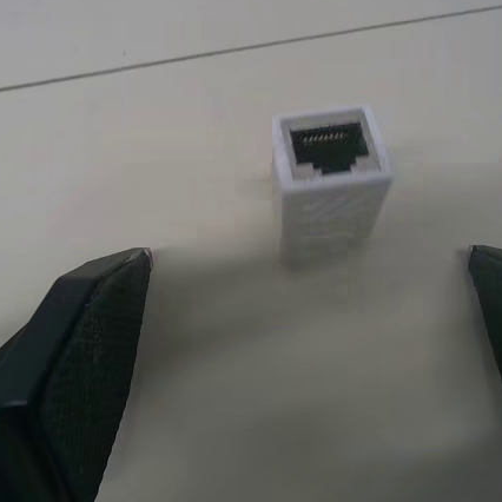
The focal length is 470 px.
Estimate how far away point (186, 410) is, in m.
0.093
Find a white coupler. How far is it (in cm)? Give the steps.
Location: (330, 180)
Endpoints: (278, 190), (391, 180)
Size in the image = sqrt((391 - 278)**2 + (190 - 180)**2) = 113 px
Physical size ~ 2.1 cm
Distance = focal length * physical size / size in the image = 470 * 2.1 / 113 = 8.7 cm
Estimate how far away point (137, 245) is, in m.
0.111
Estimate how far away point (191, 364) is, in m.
0.098
